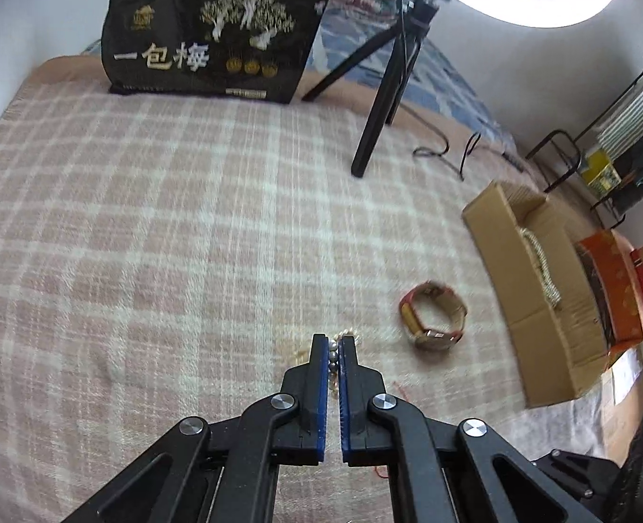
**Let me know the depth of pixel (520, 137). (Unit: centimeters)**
167.0cm.

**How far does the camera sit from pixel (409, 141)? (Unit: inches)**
14.3in.

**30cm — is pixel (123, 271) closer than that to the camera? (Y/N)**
Y.

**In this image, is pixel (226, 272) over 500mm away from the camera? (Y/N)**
N.

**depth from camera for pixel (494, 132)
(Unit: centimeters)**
60.2cm.

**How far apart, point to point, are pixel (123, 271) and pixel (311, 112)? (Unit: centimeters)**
27.0cm.

